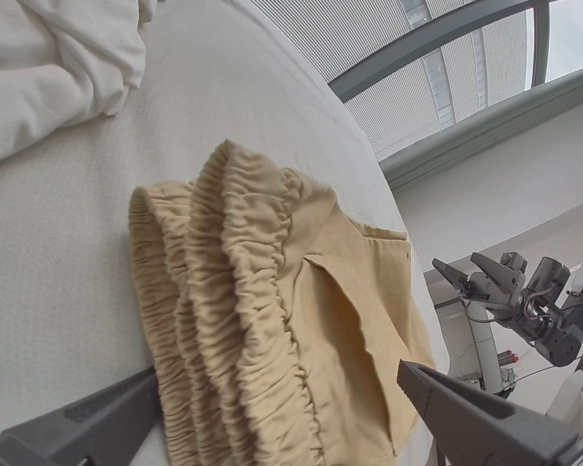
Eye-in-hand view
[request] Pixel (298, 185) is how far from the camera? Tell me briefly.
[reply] I'd estimate 3.3in.
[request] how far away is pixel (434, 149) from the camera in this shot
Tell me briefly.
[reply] About 61.0in.
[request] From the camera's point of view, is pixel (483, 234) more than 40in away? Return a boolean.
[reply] True
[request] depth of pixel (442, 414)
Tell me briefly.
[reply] Around 2.1in.
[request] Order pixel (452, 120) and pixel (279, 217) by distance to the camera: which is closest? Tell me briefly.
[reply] Pixel (279, 217), by the look of it.
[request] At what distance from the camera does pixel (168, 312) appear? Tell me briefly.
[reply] Around 2.9in.
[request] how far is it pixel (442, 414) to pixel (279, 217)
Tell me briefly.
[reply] roughly 3.4in
